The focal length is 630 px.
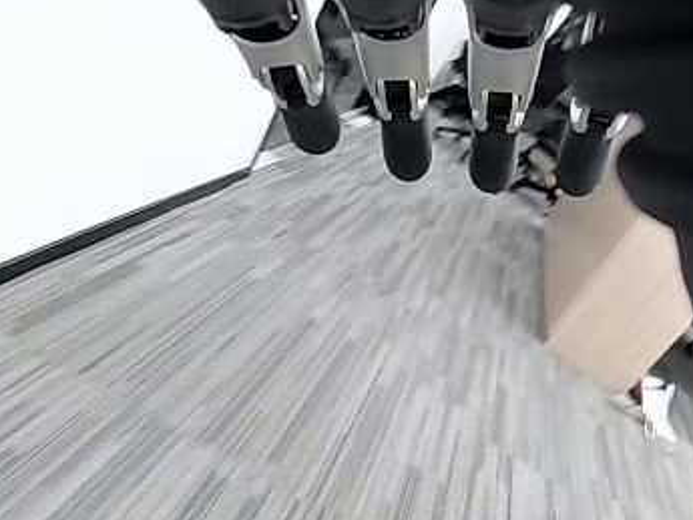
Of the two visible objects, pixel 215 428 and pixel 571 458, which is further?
pixel 571 458

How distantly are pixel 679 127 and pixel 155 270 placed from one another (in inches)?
57.42

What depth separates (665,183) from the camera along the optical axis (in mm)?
69

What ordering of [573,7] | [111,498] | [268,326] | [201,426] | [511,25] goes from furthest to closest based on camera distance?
[268,326] > [201,426] > [111,498] > [511,25] > [573,7]

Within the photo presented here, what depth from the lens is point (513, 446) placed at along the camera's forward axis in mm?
1495

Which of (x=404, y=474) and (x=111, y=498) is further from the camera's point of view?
(x=404, y=474)

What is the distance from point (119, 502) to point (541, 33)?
3.106 feet

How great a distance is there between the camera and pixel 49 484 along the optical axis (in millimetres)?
901

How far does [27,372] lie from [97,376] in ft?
0.33

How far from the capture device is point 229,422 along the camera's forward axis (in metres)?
1.15

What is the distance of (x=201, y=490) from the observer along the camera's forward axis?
0.99 m

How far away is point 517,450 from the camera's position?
1.48 meters

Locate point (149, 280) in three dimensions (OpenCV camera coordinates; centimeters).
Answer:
(-40.6, 5.0, 141.4)

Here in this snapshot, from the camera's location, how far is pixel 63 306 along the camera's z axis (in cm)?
123.2

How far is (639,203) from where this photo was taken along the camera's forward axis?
0.07 metres

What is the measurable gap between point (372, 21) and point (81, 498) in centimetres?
93.3

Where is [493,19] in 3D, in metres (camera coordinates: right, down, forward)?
(0.030, -0.048, 0.131)
